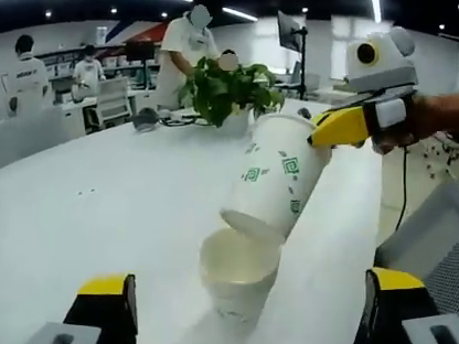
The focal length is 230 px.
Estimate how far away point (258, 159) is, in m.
0.165
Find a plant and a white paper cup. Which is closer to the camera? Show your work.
Plant: at (219, 92), depth ≈ 75.5 cm
White paper cup: at (280, 169), depth ≈ 15.9 cm
Comparison: 15.9 < 75.5
Closer: white paper cup
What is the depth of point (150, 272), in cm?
29.2
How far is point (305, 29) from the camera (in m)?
1.994
